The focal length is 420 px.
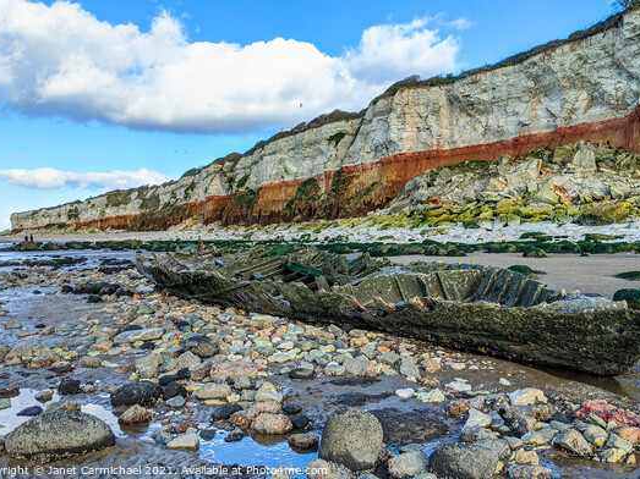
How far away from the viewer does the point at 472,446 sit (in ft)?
8.14

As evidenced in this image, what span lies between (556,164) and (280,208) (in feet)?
85.1

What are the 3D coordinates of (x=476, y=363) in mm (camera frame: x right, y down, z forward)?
(1634, 1292, 4277)

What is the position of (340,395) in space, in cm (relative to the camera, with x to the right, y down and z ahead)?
(19, 141, 376)

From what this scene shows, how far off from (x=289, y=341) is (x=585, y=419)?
129 inches

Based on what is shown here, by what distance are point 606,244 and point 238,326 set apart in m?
11.1

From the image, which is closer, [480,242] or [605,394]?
[605,394]

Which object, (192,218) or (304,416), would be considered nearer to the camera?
(304,416)

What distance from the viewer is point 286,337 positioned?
552 centimetres

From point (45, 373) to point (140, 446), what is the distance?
2374mm

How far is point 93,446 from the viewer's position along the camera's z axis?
9.62 ft

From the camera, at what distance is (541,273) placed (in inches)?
336

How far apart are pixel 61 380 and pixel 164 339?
150 cm

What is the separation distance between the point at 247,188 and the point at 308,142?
10312 mm

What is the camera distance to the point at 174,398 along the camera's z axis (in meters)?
3.71

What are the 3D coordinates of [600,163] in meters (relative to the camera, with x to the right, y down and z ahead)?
(15.88, -4.34, 22.98)

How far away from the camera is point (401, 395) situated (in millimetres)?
3655

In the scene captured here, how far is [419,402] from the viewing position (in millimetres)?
3500

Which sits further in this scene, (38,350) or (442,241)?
(442,241)

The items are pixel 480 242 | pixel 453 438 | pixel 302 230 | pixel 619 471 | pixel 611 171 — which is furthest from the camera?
pixel 302 230

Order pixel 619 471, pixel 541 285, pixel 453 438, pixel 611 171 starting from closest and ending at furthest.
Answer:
pixel 619 471
pixel 453 438
pixel 541 285
pixel 611 171

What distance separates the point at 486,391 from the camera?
3.59 meters

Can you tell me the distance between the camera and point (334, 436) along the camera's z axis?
2704mm
